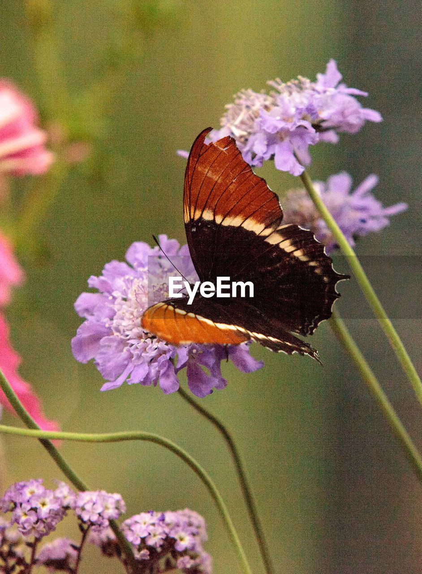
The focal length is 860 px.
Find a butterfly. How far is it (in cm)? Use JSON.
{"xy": [245, 255], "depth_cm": 22.5}
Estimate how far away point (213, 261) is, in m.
0.224
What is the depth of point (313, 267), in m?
0.220
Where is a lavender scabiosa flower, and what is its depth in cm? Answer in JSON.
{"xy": [128, 333], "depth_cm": 20.9}
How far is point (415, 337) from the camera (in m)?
0.290
